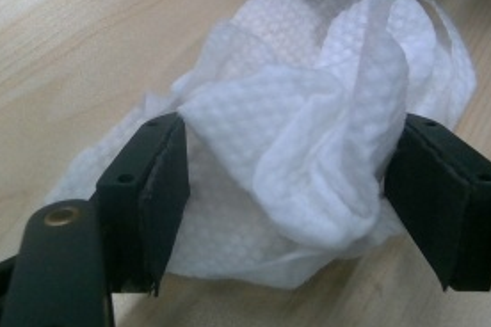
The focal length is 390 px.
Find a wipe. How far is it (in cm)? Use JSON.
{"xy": [338, 59], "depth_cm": 10.1}
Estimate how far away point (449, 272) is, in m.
0.068
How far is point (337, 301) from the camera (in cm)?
9.7
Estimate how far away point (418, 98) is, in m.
0.102
